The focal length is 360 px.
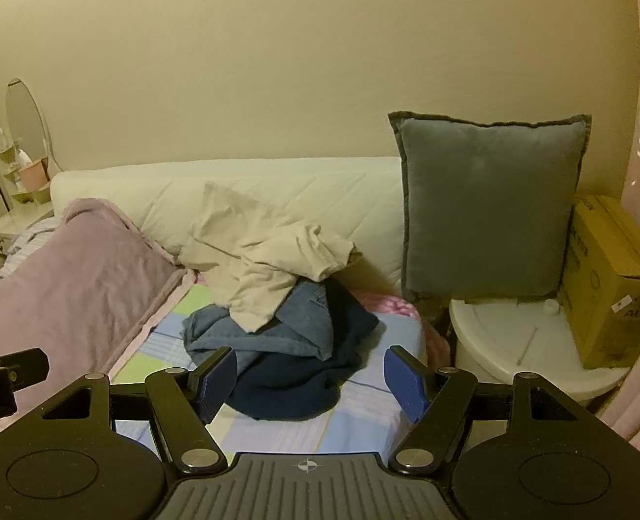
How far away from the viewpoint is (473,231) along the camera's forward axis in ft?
2.254

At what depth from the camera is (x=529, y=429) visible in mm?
60

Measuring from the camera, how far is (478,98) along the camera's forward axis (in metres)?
0.742

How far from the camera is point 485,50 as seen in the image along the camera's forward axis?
0.673 meters

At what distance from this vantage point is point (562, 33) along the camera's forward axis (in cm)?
57.6

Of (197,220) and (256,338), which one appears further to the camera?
(197,220)

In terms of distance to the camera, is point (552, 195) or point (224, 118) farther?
point (224, 118)

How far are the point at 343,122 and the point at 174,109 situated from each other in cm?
53.4

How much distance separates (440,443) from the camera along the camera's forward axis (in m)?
0.061

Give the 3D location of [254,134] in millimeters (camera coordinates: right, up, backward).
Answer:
(-182, 354, -972)

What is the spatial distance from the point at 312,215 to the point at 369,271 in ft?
0.598

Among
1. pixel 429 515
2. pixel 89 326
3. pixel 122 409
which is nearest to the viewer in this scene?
pixel 429 515

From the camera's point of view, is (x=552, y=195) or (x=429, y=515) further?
(x=552, y=195)

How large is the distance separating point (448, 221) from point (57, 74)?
1.504 metres

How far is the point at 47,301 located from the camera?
2.311ft

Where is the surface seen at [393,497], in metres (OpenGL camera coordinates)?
(0.012, -0.036, -0.047)

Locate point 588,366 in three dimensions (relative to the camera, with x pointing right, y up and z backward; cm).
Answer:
(53.5, -20.8, -55.5)

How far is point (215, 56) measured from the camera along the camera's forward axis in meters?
0.871

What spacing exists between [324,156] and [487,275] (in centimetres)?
51.6

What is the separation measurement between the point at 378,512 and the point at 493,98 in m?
0.896

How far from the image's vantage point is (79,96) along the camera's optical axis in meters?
1.066

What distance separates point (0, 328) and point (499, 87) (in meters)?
1.299

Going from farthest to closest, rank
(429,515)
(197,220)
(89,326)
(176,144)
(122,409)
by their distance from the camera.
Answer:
1. (176,144)
2. (197,220)
3. (89,326)
4. (122,409)
5. (429,515)
